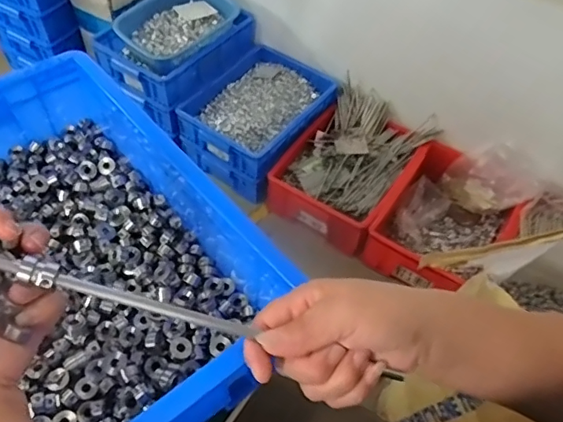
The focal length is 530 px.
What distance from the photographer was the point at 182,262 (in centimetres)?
51.9

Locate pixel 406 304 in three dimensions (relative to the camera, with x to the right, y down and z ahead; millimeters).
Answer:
(84, 63, 358)

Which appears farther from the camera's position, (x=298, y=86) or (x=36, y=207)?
(x=298, y=86)

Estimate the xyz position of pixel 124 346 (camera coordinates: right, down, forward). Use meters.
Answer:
(-0.139, 0.120, 0.463)

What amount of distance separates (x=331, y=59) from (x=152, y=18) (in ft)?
1.968

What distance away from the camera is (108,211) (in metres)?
0.539

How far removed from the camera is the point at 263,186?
149.2cm

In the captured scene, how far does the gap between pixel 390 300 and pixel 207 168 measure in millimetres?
1288

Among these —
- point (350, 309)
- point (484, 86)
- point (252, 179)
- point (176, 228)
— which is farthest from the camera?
point (252, 179)

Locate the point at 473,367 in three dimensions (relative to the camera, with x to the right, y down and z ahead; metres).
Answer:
(0.134, 0.109, 0.373)

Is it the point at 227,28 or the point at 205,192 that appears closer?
the point at 205,192

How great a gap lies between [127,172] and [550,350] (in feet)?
1.461

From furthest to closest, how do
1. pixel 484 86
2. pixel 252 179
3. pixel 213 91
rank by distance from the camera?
pixel 213 91 → pixel 252 179 → pixel 484 86

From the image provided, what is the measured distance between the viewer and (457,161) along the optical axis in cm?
151.5

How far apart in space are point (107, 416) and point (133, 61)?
4.369 ft

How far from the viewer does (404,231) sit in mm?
1474

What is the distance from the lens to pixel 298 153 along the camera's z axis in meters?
1.573

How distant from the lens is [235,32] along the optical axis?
1.718m

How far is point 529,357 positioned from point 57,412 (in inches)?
14.63

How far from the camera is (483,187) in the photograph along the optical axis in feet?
4.878

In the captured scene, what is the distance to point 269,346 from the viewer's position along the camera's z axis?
0.337 m

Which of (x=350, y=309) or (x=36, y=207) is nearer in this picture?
(x=350, y=309)

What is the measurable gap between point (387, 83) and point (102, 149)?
1223 mm
